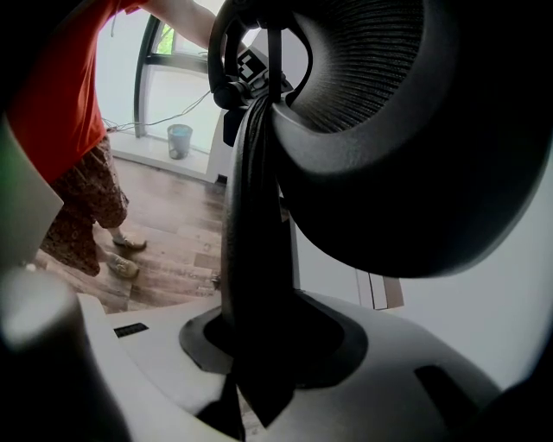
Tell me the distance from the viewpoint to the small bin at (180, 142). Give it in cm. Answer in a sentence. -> Its depth is about 93.1 centimetres.
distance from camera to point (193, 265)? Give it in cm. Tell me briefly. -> Roughly 81.1 centimetres from the viewpoint.
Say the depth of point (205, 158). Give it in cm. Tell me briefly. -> Maybe 123.2 centimetres.
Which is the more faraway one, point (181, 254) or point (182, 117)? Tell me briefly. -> Point (182, 117), I'd say.
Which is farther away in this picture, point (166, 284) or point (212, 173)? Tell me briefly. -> Probably point (212, 173).
